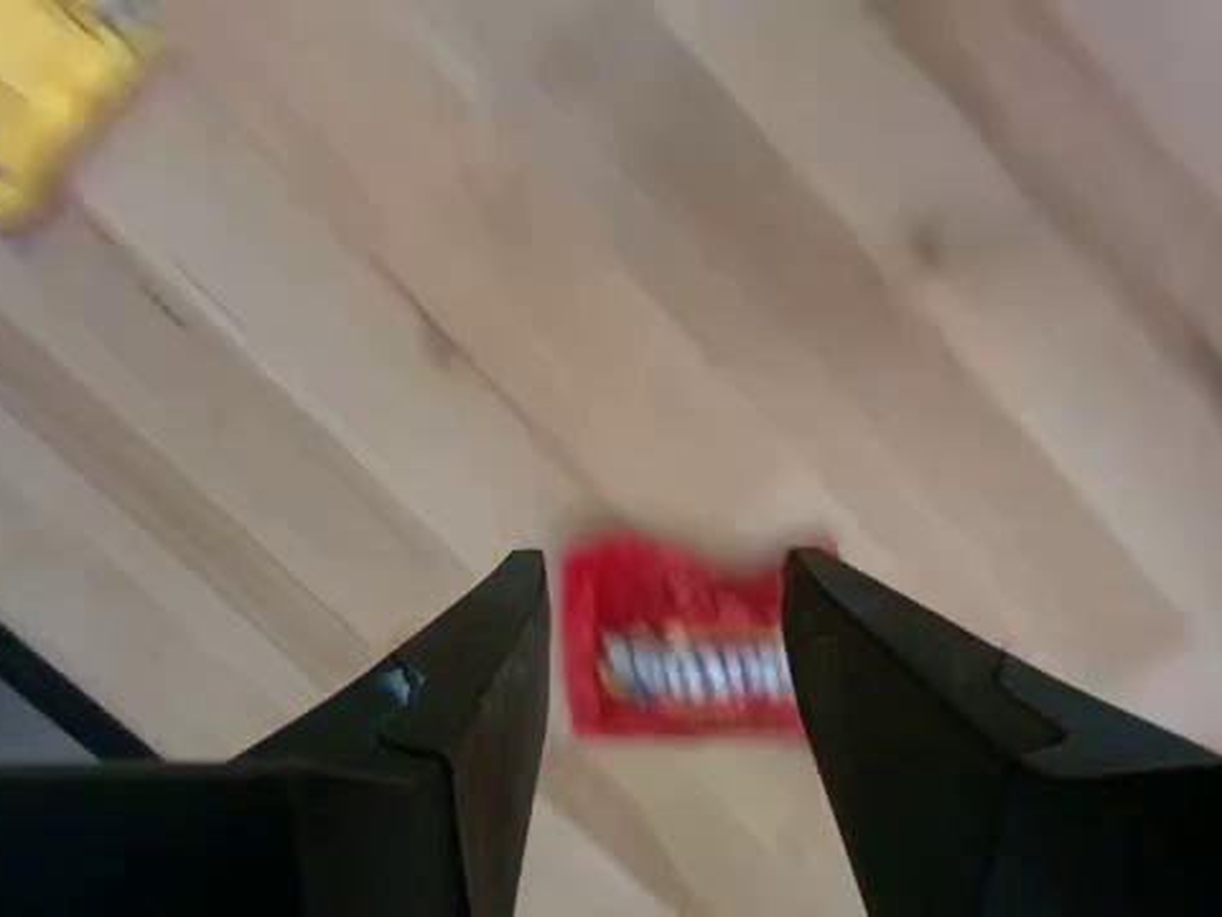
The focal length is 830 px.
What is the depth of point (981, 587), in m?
0.22
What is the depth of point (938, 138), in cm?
18.0
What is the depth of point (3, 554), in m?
0.27
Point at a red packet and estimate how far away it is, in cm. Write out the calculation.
Pixel: (675, 648)
Endpoints: (680, 735), (682, 552)
Size in pixels = sqrt((682 - 680)**2 + (735 - 552)**2) = 183 px
Physical size ~ 5.2 cm
Distance = focal length * physical size / size in pixels = 830 * 5.2 / 183 = 23.6 cm
